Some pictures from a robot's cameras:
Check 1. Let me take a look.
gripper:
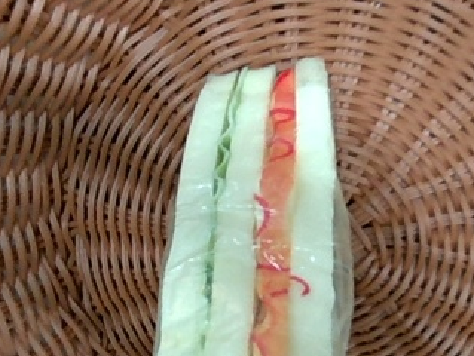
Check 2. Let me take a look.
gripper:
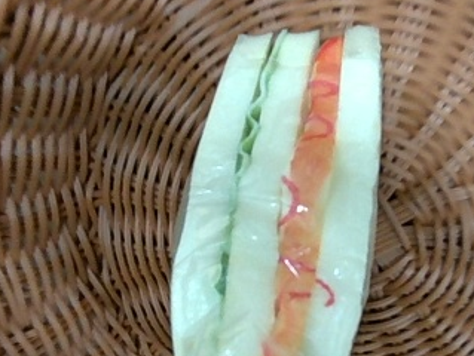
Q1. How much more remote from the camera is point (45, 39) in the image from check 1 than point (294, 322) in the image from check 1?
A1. 61 mm farther.

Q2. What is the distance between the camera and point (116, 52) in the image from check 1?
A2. It's 236 mm away.

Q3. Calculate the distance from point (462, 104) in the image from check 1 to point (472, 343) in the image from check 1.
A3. Estimated: 101 mm.

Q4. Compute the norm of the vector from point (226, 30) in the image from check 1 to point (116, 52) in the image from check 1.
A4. Roughly 45 mm in a straight line.

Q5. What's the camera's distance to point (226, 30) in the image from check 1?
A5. 227 mm, roughly.

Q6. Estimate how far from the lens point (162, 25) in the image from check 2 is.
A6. That's 221 mm.

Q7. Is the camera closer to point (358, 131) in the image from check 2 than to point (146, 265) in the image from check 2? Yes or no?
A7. Yes

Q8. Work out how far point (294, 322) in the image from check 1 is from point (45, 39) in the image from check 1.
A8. About 135 mm.

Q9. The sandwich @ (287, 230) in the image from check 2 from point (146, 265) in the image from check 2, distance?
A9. Best guess: 113 mm.

